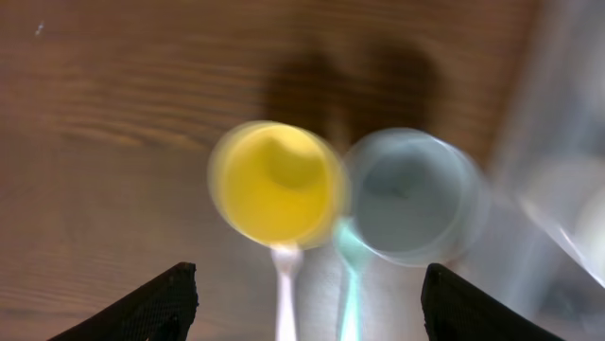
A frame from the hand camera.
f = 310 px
1. For this frame, decide whether the end effector is aligned with the glossy yellow round bowl at pixel column 295, row 208 to within 0.03 m. True or false?
false
2. gripper pushed 0.2 m where it points... still short of the glossy yellow round bowl at pixel column 295, row 208? True or false?
false
